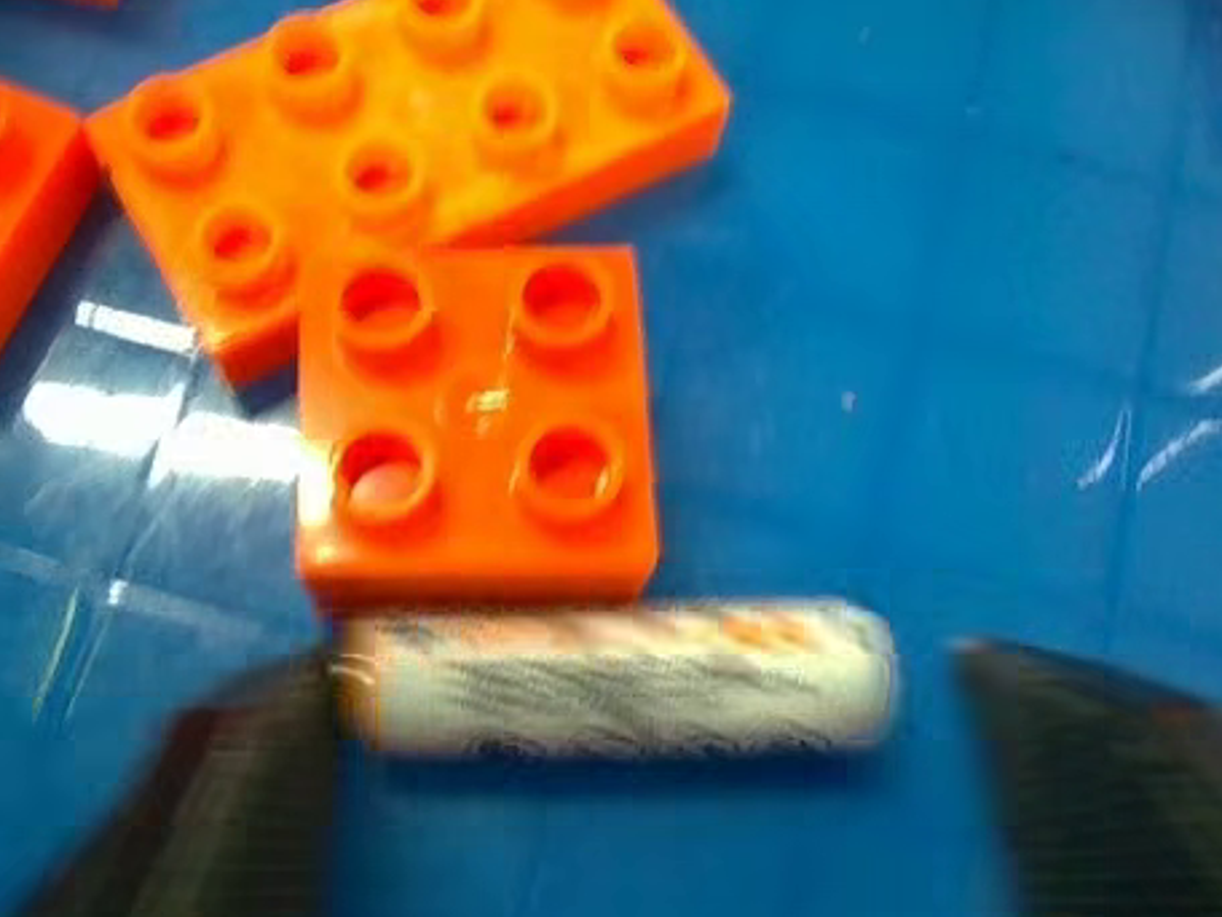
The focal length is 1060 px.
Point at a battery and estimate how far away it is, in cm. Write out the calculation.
Position in the image: (612, 677)
Opposite edges: (344, 688), (896, 672)
Size in pixels = √((896 - 344)² + (688 - 672)²) = 552 px
Actual size ≈ 4.9 cm
Depth = focal length · actual size / size in pixels = 1060 · 4.9 / 552 = 9.4 cm
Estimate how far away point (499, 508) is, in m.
0.094
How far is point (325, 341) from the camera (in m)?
0.098
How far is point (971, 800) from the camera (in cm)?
10.1
